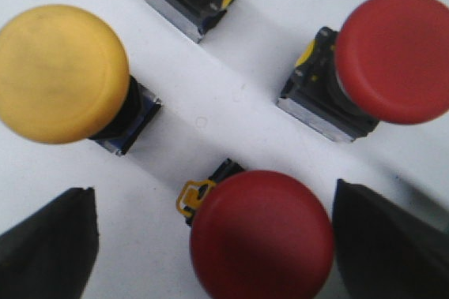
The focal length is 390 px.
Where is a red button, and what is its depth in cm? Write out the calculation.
Pixel: (262, 238)
Edges: (190, 244), (333, 244)
Apparent size = 333 - 190 = 143 px
Actual size: about 3.8 cm
Distance = focal length * actual size / apparent size = 390 * 3.8 / 143 = 10.4 cm
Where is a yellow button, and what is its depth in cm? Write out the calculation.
Pixel: (57, 76)
Edges: (56, 5), (56, 143)
Apparent size = 143 - 5 = 138 px
Actual size: about 3.7 cm
Distance = focal length * actual size / apparent size = 390 * 3.7 / 138 = 10.5 cm
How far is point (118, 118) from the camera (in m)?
0.138
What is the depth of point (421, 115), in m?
0.109
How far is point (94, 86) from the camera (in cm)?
10.3
